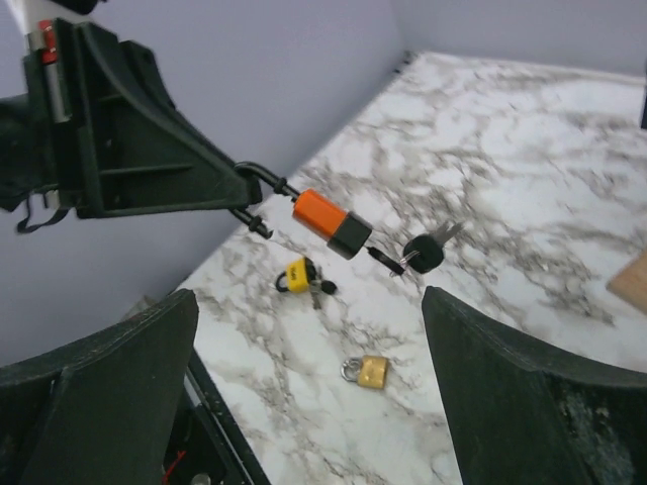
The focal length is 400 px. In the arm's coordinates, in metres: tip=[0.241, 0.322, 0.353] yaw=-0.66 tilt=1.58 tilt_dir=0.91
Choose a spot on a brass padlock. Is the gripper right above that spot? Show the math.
Brass padlock: pixel (367, 371)
Where the gripper would land: (462, 468)
Gap right in the image ≈ -0.084 m
Gap up in the image ≈ 0.108 m
Image right, in the arm's axes = (cos(yaw), sin(yaw)) = (cos(-0.66), sin(-0.66)) = (0.790, -0.613)
Image up, in the arm's axes = (-sin(yaw), cos(yaw)) = (0.613, 0.790)
Move = gap right × image right + gap up × image up = -0.084 × (0.790, -0.613) + 0.108 × (0.613, 0.790) = (0.000, 0.137) m
New position = tip + move = (0.241, 0.322) + (0.000, 0.137) = (0.241, 0.459) m
Length of the move = √(0.000² + 0.137²) = 0.137 m
Lined up (within 0.02 m)? 0.137 ≥ 0.02, so no
